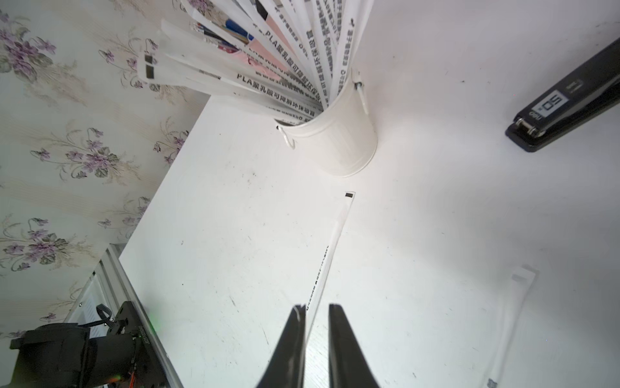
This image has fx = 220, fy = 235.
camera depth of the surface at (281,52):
230 millimeters
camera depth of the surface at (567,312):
168 millimeters
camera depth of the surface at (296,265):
292 millimeters
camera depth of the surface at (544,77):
229 millimeters
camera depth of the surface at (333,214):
291 millimeters
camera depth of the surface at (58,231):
491 millimeters
